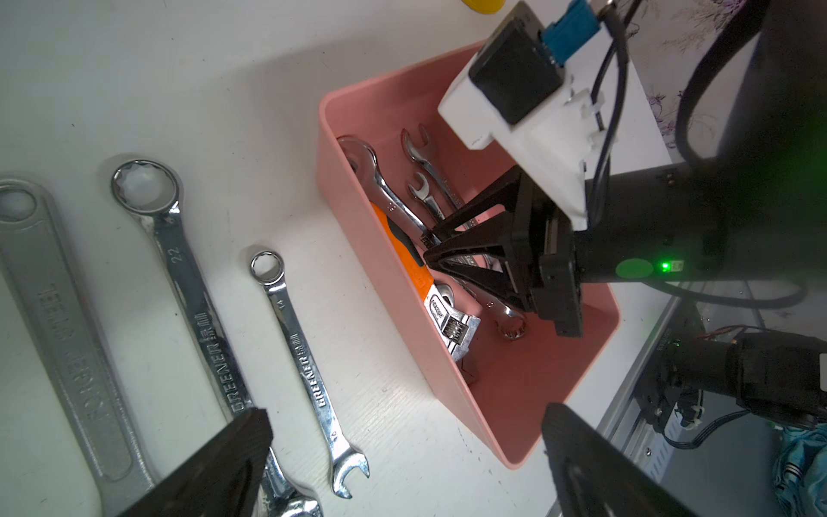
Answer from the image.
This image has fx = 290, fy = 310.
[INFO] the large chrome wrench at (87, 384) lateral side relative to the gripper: left
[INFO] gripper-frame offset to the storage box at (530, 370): right by 0.098 meters, down by 0.096 meters and forward by 0.108 meters
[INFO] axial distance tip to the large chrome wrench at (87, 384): 0.047 meters
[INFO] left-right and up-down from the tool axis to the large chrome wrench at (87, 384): left by 0.173 meters and down by 0.040 meters
